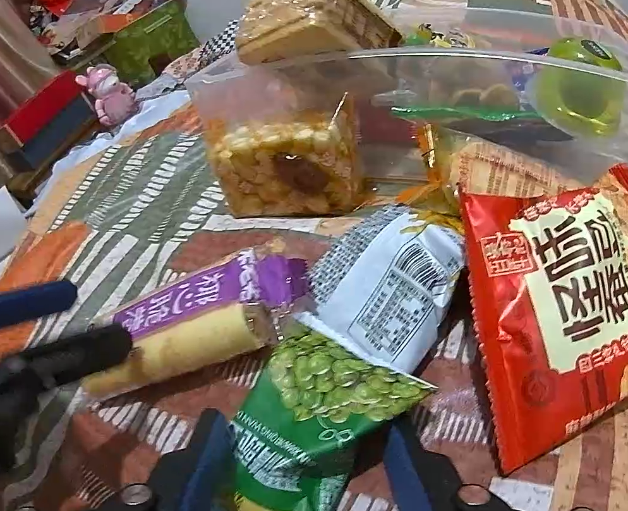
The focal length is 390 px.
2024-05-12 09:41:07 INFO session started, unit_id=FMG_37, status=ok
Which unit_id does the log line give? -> FMG_37
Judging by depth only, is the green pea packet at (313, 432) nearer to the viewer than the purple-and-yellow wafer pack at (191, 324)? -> Yes.
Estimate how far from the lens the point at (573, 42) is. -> Approximately 139 mm.
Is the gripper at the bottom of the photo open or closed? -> It looks open.
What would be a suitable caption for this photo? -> Assorted packaged snacks spread on a patterned cloth beside a clear plastic container.
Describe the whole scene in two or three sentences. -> Several packaged snacks lie on a patterned cloth in brown, green and white, including a red bag, a green packet with peas pictured on it and a purple-and-yellow pack. Behind them is a clear plastic container holding more items. A small pink toy sits in the background on the left, and dark gripper parts show at the bottom.
